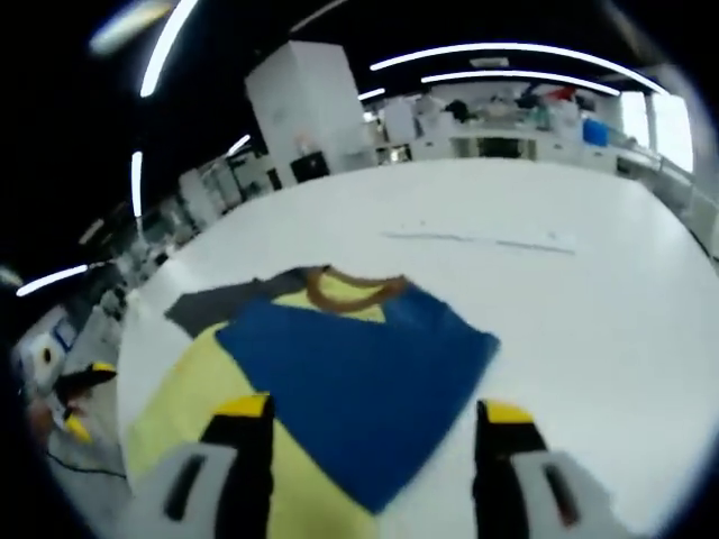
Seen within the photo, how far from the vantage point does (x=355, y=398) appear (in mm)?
164

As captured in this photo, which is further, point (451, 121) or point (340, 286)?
point (451, 121)

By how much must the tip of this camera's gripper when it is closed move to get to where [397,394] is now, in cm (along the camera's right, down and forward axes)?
(0.8, 2.0, 3.0)

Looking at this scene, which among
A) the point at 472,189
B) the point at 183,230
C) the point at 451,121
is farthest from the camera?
the point at 183,230

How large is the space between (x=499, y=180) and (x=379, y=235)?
1.201 ft

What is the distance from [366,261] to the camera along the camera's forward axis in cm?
32.5

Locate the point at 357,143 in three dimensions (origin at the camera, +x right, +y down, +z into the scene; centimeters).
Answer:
(-13.6, -159.9, 220.5)

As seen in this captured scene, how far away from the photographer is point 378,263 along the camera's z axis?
12.34 inches

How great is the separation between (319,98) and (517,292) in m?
2.824

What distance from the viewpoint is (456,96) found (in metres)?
3.903

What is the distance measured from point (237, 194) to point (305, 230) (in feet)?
18.509

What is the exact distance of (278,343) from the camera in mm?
234

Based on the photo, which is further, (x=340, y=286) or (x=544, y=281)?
(x=340, y=286)

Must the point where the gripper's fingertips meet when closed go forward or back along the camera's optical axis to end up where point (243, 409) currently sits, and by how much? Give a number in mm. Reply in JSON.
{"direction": "back", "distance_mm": 49}

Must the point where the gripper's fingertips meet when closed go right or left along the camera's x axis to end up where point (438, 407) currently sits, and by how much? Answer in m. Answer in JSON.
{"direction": "right", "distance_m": 0.035}

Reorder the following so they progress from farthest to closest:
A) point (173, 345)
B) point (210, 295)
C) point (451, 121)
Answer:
point (451, 121) > point (210, 295) > point (173, 345)

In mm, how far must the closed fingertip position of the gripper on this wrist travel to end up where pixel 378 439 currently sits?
45

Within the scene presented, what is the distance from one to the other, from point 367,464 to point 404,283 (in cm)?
18.1

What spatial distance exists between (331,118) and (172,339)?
8.904ft

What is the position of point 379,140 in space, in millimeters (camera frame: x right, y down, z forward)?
(93, -1579, 2134)

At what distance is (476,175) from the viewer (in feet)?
1.765

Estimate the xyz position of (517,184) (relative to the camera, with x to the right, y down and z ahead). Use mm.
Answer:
(341, -245, 430)

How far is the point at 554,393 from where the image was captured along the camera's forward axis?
0.387 ft

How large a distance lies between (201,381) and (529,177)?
2.539ft

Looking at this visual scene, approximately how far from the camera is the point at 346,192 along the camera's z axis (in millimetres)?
700

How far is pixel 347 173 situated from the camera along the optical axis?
3.397ft
